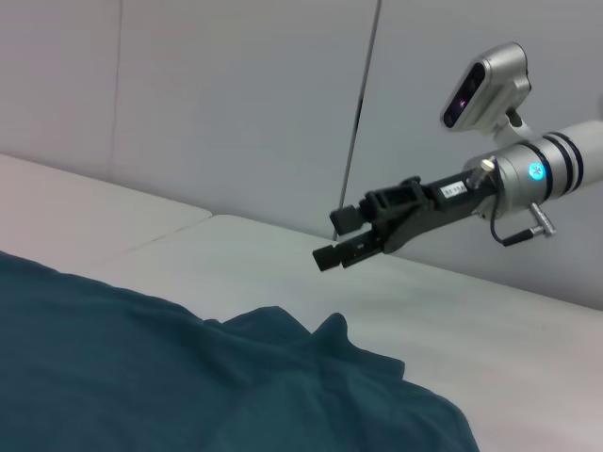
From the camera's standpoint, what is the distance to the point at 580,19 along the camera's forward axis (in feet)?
2.26

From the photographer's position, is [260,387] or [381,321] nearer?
[260,387]

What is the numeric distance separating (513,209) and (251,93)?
1.494 feet

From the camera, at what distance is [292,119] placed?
827 mm

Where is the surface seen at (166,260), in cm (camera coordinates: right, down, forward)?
(-14.8, 3.5, 66.2)

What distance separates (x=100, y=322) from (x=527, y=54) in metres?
0.59

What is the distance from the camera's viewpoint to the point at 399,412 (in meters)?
0.42

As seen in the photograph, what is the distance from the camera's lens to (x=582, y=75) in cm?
70.4

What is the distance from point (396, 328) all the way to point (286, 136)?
35.8 cm

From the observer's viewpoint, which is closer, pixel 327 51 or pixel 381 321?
pixel 381 321

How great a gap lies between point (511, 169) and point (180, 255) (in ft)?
1.26

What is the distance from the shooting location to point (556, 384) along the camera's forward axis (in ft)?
1.76

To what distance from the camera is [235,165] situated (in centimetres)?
87.1

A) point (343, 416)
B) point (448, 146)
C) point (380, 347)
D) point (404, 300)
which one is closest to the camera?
point (343, 416)

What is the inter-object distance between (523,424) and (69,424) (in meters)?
0.34

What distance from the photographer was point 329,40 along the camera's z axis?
2.575 ft

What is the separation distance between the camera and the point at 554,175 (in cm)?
49.8

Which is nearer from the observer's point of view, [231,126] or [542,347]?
[542,347]

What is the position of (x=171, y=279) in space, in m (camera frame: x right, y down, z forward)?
(-0.132, 0.053, 0.616)

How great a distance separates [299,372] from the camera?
43.9cm

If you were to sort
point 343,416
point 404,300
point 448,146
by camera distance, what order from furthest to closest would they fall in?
point 448,146
point 404,300
point 343,416

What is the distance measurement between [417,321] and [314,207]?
0.933ft

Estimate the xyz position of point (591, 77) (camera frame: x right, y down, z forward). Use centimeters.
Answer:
(35.8, -18.4, 70.2)
